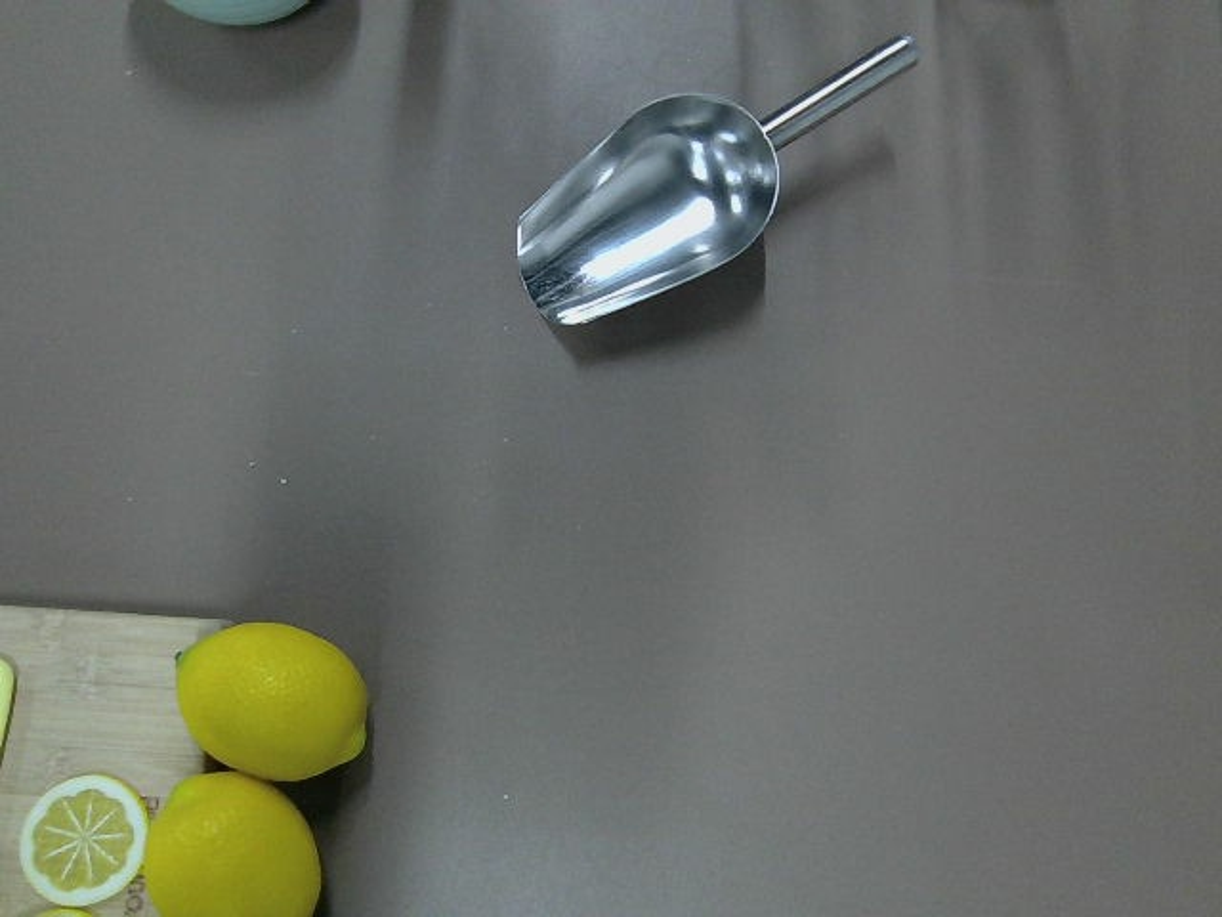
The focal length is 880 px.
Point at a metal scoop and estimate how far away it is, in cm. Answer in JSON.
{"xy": [673, 195], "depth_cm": 48.0}
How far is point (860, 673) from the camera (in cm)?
45.8
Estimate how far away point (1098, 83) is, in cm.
52.8
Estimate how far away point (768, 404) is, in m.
0.484
